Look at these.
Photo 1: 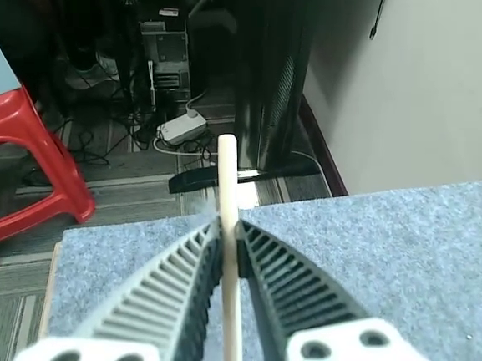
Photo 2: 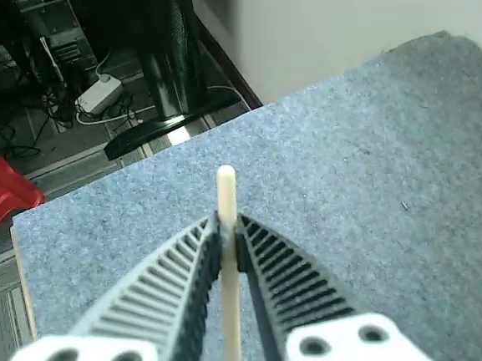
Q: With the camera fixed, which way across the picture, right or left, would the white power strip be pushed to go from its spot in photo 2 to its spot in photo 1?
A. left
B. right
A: B
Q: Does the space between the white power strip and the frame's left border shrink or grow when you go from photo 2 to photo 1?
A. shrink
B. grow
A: B
